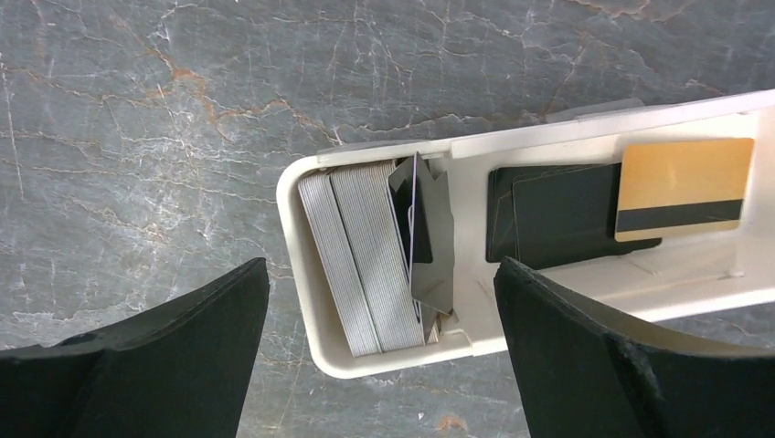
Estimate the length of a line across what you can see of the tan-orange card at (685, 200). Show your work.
Physical span ≈ 5.3 cm
Opposite edges: (682, 141), (687, 233)
Span in pixels = √((687 - 682)² + (233 - 141)²) = 92 px
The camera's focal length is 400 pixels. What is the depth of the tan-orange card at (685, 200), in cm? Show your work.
Depth = focal length × physical span / span in pixels = 400 × 5.3 / 92 = 23.0 cm
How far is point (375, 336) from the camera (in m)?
0.177
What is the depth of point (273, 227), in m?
0.218
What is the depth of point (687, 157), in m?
0.219
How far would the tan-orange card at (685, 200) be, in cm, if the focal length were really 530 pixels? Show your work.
Depth = focal length × physical span / span in pixels = 530 × 5.3 / 92 = 30.5 cm
